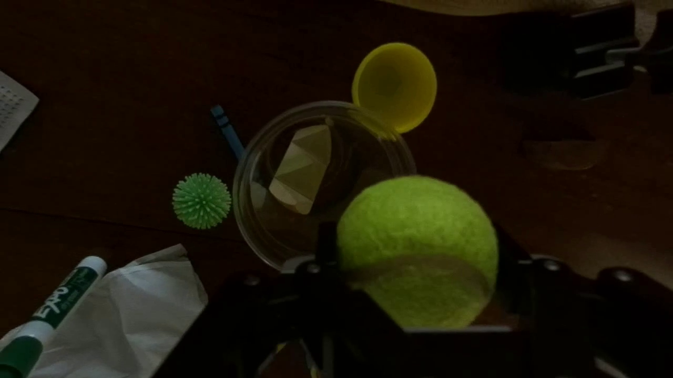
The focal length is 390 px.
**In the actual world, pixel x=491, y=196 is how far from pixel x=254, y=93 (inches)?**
9 in

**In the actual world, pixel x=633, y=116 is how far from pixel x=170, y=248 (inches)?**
16 in

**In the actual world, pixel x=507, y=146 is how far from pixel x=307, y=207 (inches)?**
7 in

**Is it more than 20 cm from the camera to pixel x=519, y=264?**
Nope

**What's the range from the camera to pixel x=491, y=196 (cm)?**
35 cm

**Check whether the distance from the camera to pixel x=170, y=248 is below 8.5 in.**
Nope

